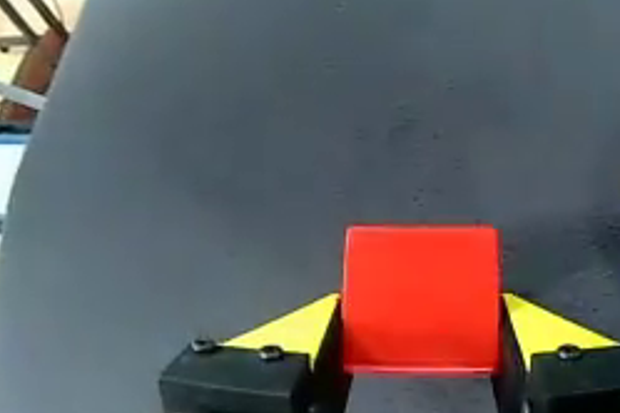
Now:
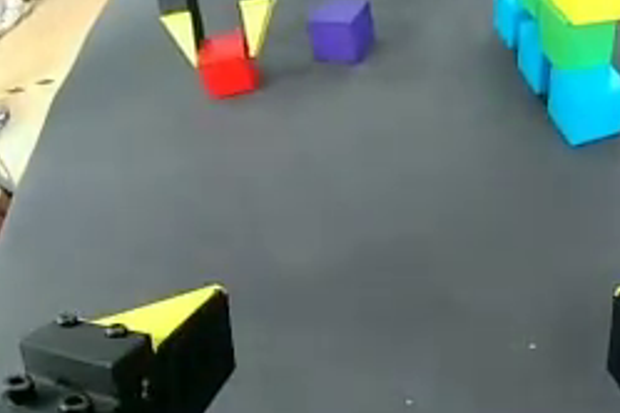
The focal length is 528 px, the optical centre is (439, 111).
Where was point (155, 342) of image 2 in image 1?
on the gripper
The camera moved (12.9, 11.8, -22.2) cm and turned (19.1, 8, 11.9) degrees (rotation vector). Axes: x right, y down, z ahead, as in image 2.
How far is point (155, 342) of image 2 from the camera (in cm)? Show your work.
Match in image 1: it moves with the camera, so can't triangulate
Estimated depth ~ 7.0 cm
